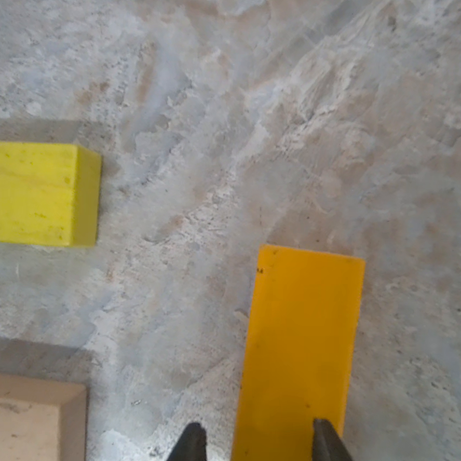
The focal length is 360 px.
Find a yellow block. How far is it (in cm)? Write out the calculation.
Pixel: (307, 283)
Edges: (241, 388), (345, 403)
Size in pixels = sqrt((345 - 241)^2 + (403 - 388)^2) = 105 px
Physical size: about 2.8 cm
Distance from the camera = focal length * physical size / size in pixels = 360 * 2.8 / 105 = 9.6 cm
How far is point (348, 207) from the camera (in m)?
0.115
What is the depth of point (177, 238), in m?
0.122
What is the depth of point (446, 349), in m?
0.110
